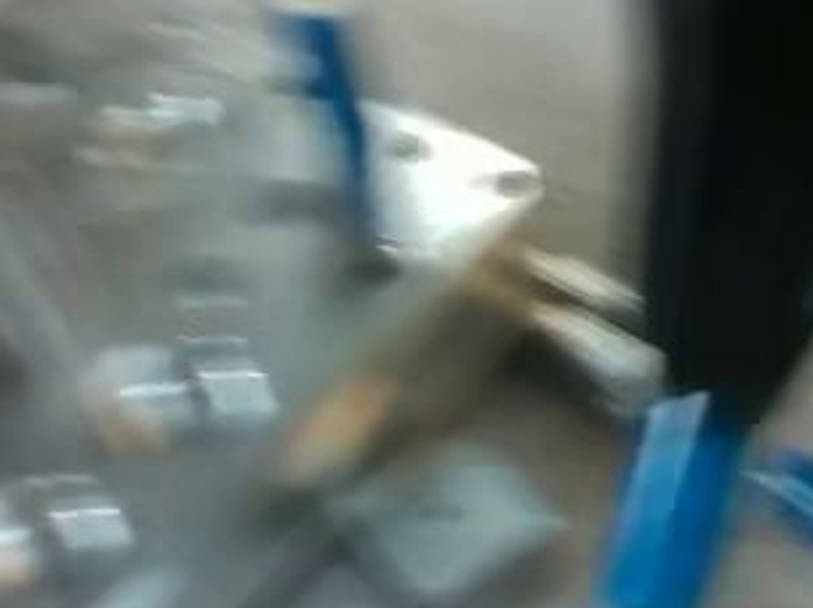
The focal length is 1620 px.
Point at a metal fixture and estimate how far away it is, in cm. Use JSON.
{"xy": [30, 492], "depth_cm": 38.1}
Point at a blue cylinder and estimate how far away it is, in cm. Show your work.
Location: (670, 513)
Edge pixels: (623, 496), (723, 525)
Size in the image = sqrt((723 - 623)^2 + (525 - 496)^2) = 104 px
Physical size: about 1.6 cm
Depth = focal length * physical size / size in the image = 1620 * 1.6 / 104 = 24.9 cm
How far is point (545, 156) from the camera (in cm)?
50.8
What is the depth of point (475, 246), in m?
0.421
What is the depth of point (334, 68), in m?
0.414
